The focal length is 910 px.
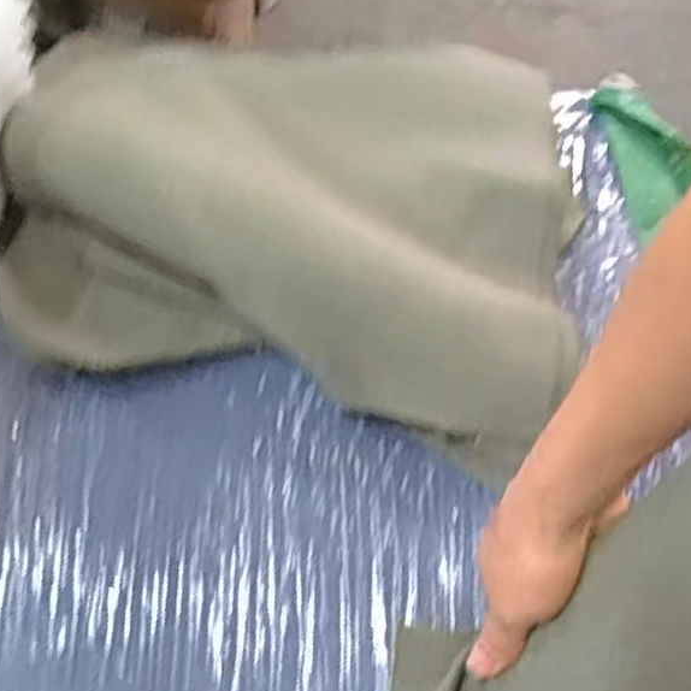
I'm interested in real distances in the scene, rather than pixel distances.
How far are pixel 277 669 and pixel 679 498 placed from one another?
0.285 metres

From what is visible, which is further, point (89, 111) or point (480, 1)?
point (480, 1)

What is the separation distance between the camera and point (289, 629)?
598 mm

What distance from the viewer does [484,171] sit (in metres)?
0.756

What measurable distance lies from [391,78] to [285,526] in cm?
42.3

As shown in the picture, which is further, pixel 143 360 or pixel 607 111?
pixel 607 111

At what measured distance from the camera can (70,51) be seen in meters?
0.837

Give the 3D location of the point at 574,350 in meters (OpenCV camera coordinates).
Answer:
(0.159, 0.004, 0.635)

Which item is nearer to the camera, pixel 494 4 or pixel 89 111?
pixel 89 111

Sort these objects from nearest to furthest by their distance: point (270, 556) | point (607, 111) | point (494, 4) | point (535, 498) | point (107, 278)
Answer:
1. point (535, 498)
2. point (270, 556)
3. point (107, 278)
4. point (607, 111)
5. point (494, 4)

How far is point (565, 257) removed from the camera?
0.759 meters

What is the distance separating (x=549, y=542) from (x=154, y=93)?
0.498 meters

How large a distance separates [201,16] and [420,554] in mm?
730

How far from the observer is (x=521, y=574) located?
48.7 cm

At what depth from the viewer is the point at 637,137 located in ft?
2.735

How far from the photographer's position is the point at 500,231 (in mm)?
739

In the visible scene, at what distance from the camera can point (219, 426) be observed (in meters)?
0.669

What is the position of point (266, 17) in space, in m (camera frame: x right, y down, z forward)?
(-0.175, -0.729, 2.009)

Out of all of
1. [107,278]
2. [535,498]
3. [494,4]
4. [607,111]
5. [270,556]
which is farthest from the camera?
[494,4]

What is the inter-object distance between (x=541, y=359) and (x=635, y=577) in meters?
0.210

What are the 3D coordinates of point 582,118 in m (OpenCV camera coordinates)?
(0.222, -0.213, 0.855)

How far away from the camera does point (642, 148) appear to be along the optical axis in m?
0.831

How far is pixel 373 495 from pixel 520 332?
15.5 cm
